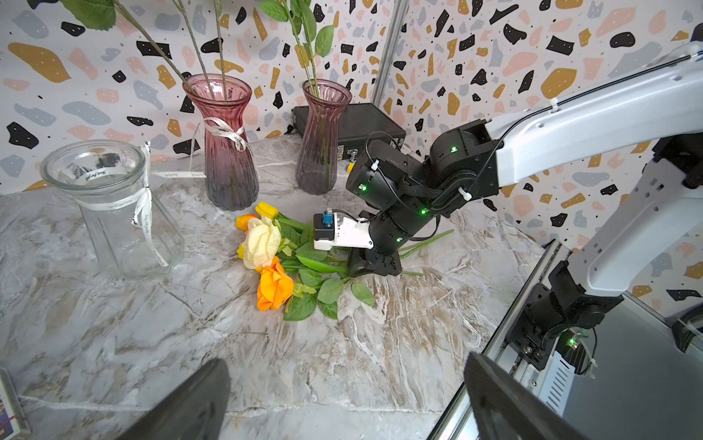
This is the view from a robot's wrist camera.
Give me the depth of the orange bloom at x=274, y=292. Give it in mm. Close to 378 mm.
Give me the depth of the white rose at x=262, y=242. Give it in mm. Close to 387 mm.
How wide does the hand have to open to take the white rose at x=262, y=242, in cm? Maybe 5.2 cm.
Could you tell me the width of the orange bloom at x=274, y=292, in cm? The orange bloom at x=274, y=292: about 5.0 cm.
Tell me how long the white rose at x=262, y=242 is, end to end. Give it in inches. 3.1 in end to end.
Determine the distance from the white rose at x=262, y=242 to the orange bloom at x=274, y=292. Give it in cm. Close to 7.5 cm.
